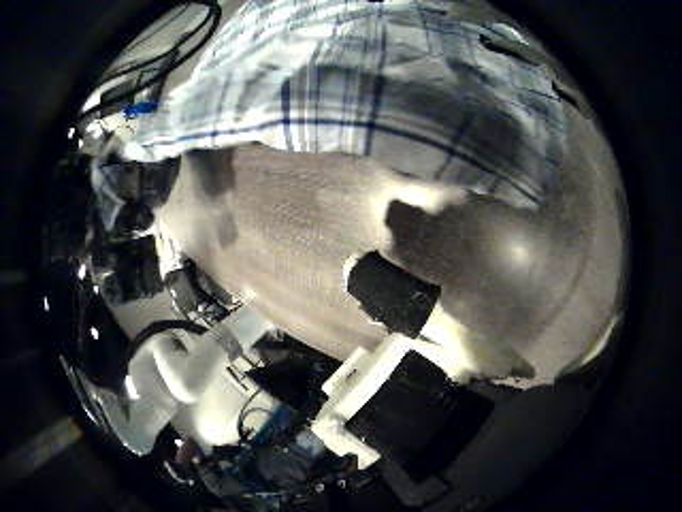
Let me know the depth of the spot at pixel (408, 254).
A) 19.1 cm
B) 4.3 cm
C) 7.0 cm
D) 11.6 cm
D
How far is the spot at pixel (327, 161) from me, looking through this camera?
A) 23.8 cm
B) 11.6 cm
B
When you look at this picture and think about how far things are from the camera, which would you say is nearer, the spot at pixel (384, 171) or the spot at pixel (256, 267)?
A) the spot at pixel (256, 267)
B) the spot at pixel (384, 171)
B
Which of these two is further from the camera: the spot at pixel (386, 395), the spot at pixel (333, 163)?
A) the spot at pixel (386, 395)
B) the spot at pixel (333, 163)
A
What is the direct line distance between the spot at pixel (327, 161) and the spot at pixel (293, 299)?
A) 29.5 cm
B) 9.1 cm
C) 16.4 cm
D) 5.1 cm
C
